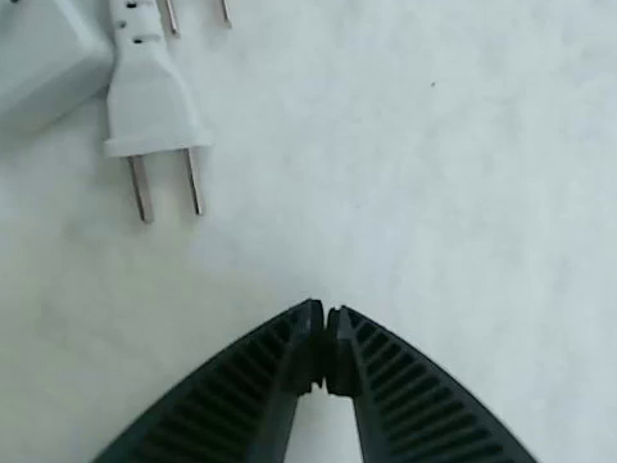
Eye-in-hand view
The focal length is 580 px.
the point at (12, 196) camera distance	144 millimetres
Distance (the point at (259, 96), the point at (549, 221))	77 millimetres
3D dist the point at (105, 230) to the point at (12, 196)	23 millimetres
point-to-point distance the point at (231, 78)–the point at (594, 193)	93 millimetres
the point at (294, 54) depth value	144 millimetres
